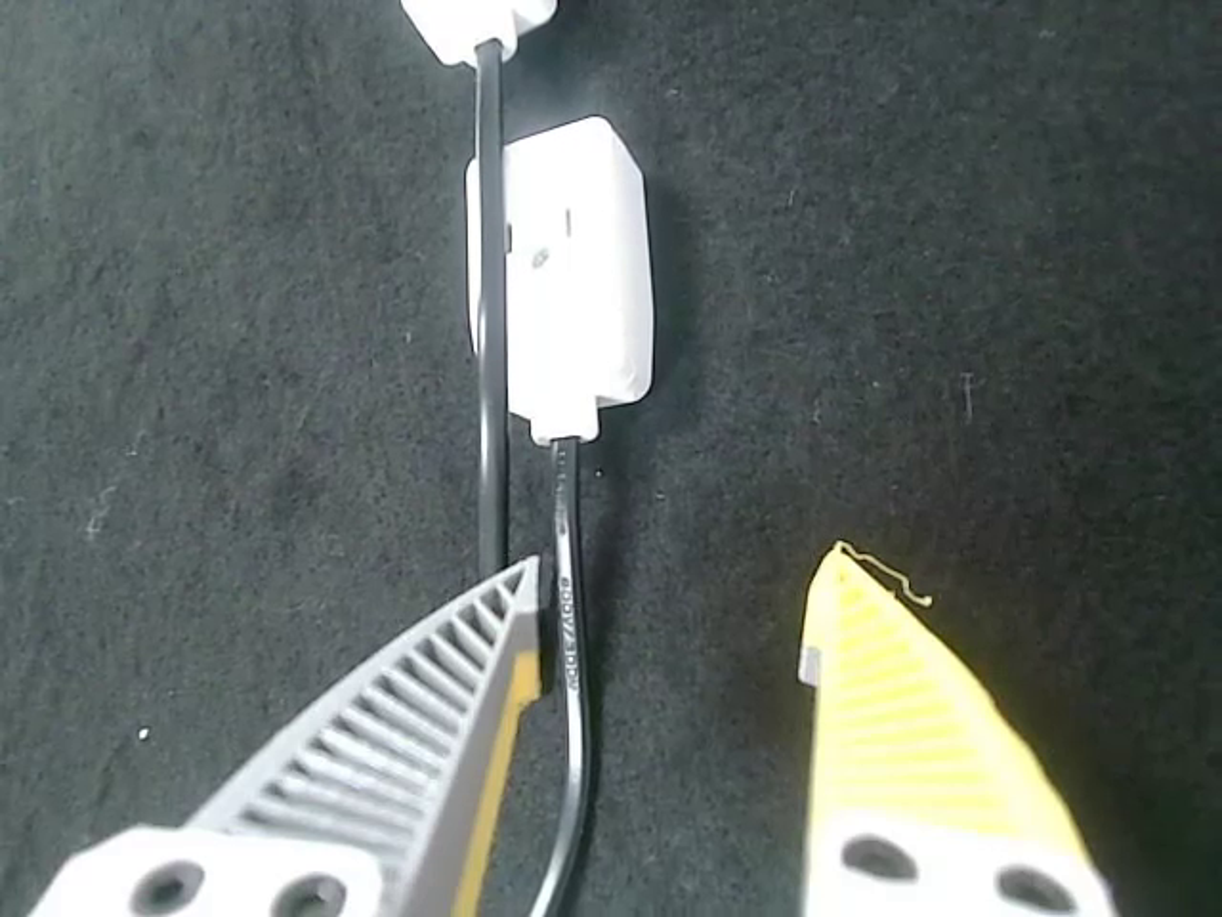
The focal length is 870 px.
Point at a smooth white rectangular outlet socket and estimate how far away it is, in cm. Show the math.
Position in the image: (579, 285)
Endpoints: (575, 123), (583, 438)
Size in pixels = √((583 - 575)² + (438 - 123)²) = 315 px
Real size ≈ 5.6 cm
Depth = focal length × real size / size in pixels = 870 × 5.6 / 315 = 15.5 cm
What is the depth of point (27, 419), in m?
0.22
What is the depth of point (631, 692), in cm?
15.2
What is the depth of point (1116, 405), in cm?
13.3
